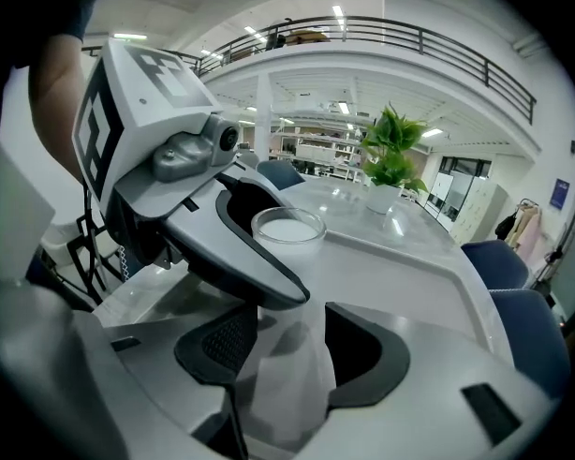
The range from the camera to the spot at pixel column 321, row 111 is 193 centimeters.
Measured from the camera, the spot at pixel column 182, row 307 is 12 centimeters away.
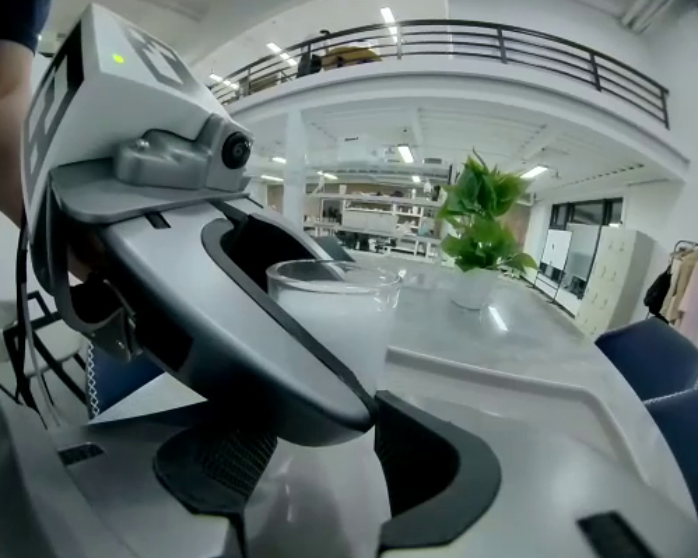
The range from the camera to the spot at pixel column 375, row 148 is 245 centimeters.
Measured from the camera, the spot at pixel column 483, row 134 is 279 centimeters away.
